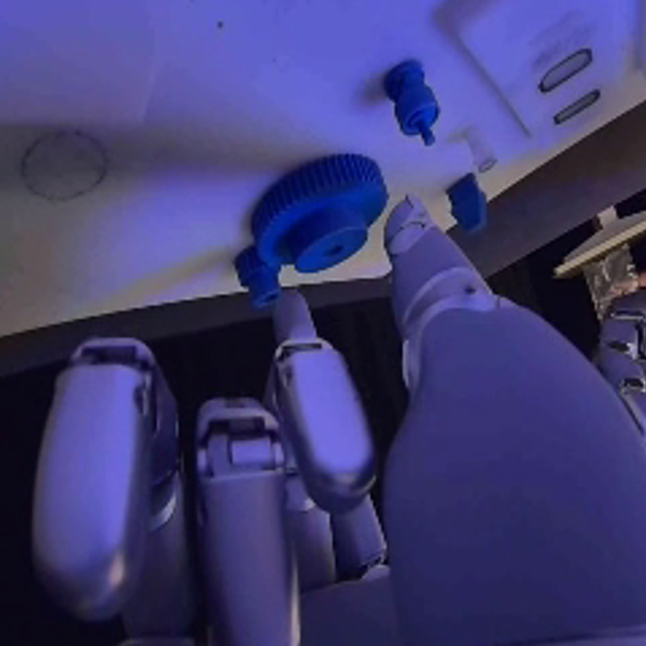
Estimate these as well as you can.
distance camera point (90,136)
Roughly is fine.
Point (90,136) sits 8cm from the camera.
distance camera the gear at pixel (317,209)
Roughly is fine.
The gear at pixel (317,209) sits 14cm from the camera.
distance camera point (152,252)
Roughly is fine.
Point (152,252) sits 14cm from the camera.
